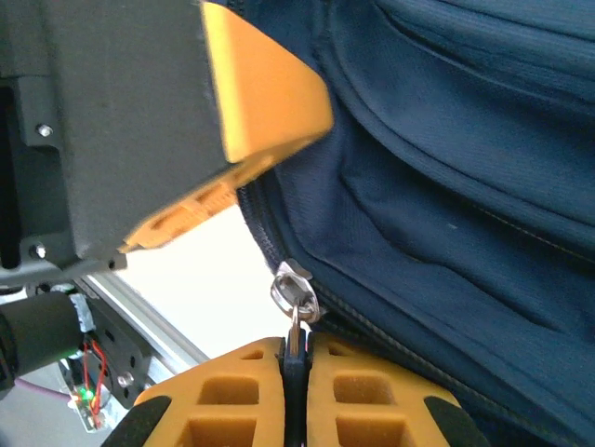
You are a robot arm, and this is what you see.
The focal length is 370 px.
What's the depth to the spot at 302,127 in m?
0.090 meters
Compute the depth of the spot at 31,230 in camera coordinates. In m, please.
0.082 meters
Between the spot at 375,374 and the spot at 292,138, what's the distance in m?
0.054 meters
